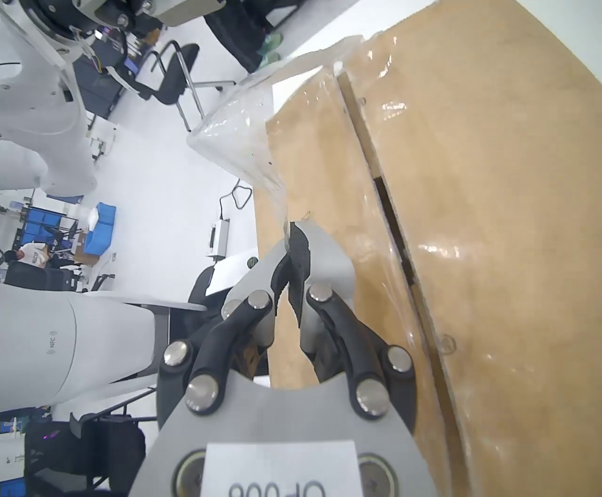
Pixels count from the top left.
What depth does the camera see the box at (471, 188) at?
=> Its depth is about 11.3 centimeters.
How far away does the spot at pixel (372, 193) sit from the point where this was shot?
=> It's roughly 14.9 centimeters from the lens.
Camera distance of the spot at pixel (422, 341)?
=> Around 11.4 centimeters.
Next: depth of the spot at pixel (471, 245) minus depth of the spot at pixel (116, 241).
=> Roughly -254.4 centimeters.
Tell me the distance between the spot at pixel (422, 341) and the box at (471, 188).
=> I'd say 8.4 centimeters.
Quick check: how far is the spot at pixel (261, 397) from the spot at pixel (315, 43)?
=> I get 62.0 centimeters.
